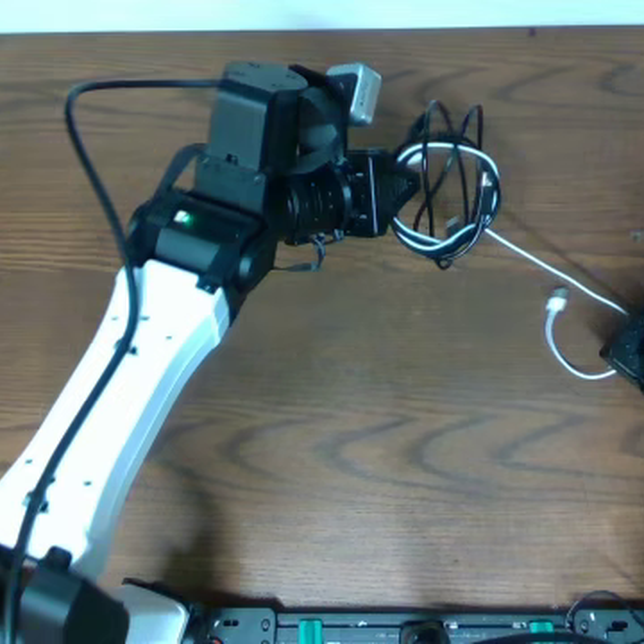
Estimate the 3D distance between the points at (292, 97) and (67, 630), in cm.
34.0
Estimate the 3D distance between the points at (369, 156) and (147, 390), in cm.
25.2
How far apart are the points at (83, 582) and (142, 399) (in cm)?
10.2
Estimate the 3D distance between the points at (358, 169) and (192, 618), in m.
0.403
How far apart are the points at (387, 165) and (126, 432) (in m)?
0.292
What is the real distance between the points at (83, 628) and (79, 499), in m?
0.065
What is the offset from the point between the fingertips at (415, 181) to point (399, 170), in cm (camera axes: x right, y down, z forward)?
-1.6, -0.4, -3.0
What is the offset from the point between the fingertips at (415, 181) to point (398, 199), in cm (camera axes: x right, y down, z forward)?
-1.7, 2.0, -2.9
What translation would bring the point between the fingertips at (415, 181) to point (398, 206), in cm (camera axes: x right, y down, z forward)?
-1.7, 2.6, -2.8
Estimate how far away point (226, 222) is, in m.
0.509
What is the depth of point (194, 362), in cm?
50.6
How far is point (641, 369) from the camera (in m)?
0.815
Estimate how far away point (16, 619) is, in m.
0.445
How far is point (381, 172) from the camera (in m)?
0.611
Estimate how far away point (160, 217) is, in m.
0.509
